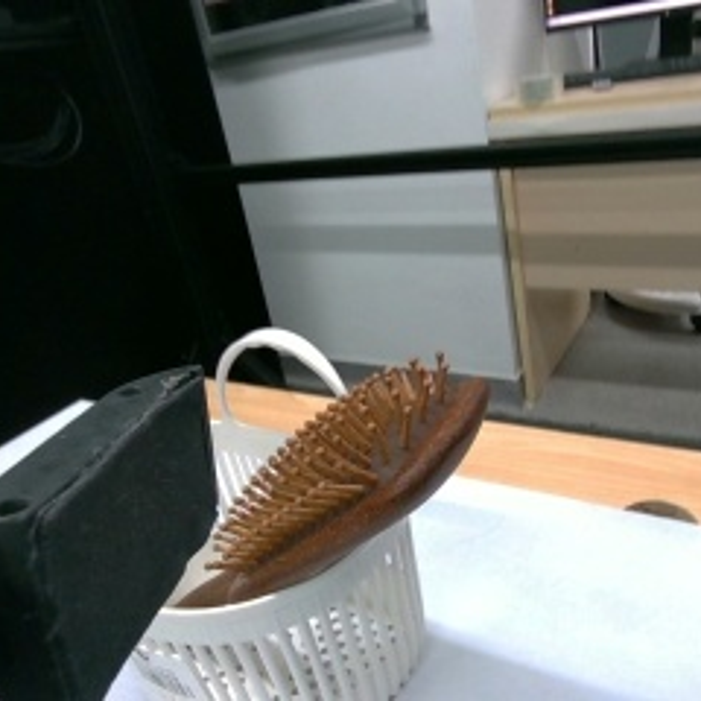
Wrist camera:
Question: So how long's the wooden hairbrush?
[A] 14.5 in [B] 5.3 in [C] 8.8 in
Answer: B

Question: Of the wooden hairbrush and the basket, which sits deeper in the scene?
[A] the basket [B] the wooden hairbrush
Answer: A

